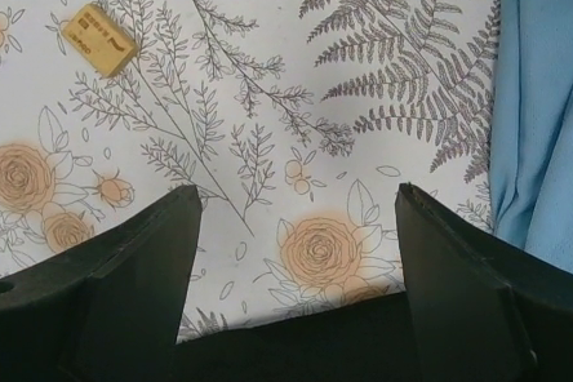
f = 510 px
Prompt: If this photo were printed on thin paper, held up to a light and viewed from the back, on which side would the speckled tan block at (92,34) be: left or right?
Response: Right

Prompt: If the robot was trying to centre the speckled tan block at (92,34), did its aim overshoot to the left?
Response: No

